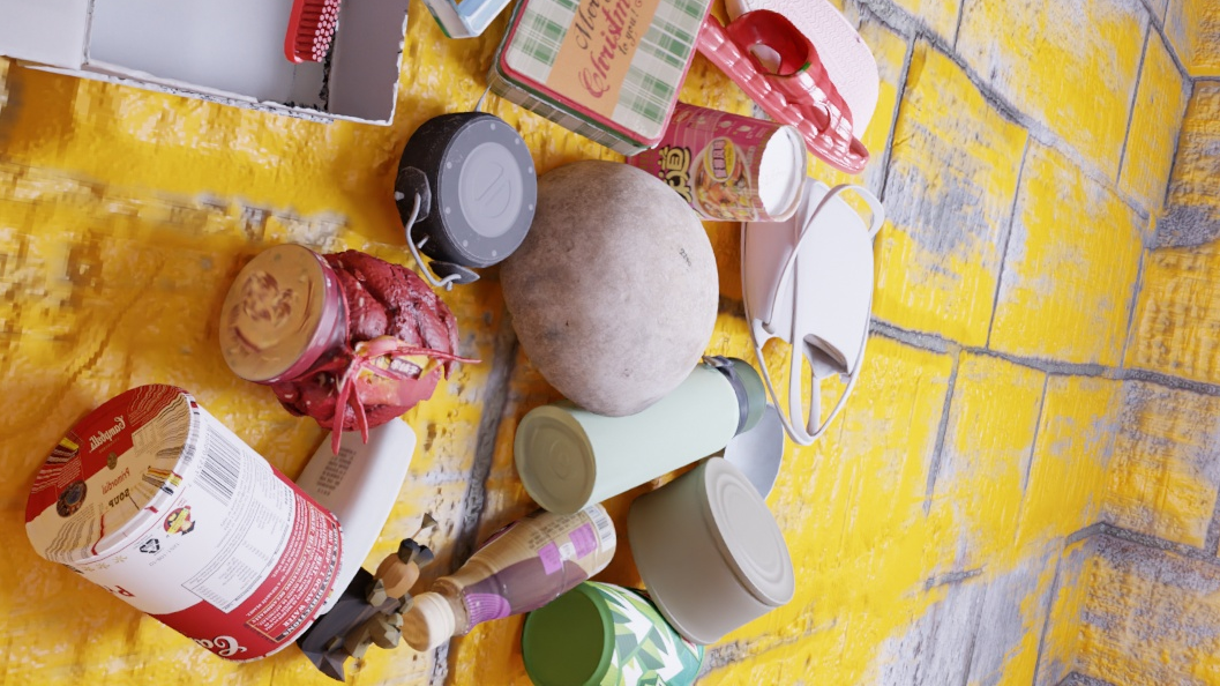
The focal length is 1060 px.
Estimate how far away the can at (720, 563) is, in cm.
83.4
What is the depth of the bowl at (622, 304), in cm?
70.6
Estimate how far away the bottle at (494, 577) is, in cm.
70.4
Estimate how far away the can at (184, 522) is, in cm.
49.7
